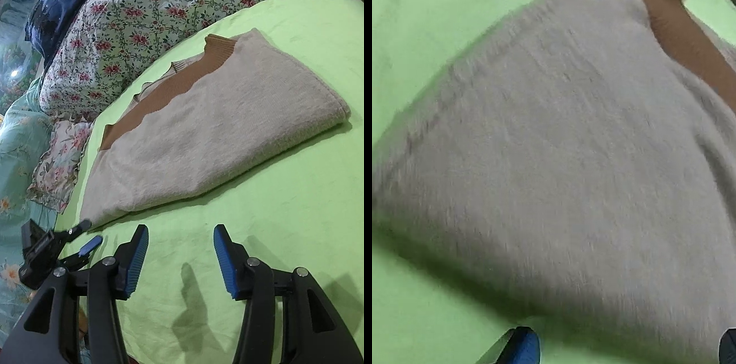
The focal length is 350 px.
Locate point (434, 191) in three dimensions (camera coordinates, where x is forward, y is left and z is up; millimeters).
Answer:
(108, 38, -2)

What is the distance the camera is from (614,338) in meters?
0.139

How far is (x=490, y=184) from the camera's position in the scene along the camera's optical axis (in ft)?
0.384

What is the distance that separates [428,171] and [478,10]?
0.114 metres

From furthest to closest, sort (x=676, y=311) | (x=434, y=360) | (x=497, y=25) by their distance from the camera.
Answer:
(x=497, y=25)
(x=676, y=311)
(x=434, y=360)

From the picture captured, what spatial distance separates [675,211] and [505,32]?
11.2 cm

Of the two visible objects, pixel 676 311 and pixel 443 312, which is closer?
pixel 443 312

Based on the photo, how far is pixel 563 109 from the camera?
0.144 meters

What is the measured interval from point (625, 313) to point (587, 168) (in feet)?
0.189

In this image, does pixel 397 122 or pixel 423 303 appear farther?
pixel 397 122

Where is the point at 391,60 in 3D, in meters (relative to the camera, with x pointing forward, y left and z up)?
(0.139, 0.074, 0.055)

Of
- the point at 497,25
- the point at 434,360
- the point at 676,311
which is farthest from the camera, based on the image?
the point at 497,25

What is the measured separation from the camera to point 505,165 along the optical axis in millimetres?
123

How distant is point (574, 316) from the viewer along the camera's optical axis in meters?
0.122

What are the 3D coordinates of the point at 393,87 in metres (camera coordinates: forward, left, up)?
(0.135, 0.069, 0.042)

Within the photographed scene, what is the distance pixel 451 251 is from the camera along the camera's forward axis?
4.32 inches

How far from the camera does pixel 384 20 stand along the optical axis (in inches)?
5.65

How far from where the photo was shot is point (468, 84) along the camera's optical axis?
0.422 feet

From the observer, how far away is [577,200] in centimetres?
13.0

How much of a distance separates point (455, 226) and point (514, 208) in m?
0.021

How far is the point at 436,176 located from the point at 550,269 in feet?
0.159

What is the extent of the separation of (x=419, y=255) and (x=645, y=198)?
94 mm
